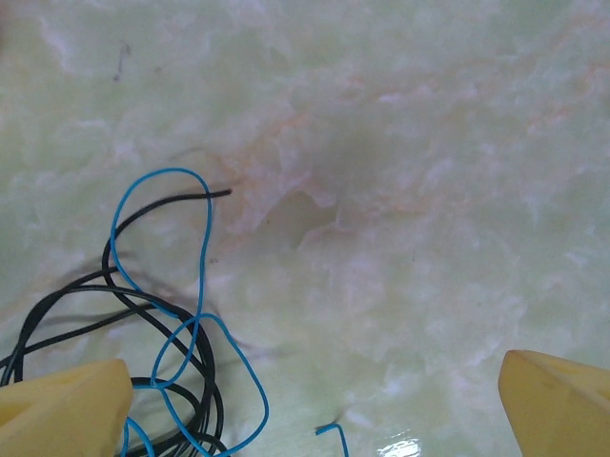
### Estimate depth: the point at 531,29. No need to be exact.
244 mm

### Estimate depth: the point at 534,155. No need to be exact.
229 mm

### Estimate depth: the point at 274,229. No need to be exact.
211 mm

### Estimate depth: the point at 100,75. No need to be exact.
221 mm

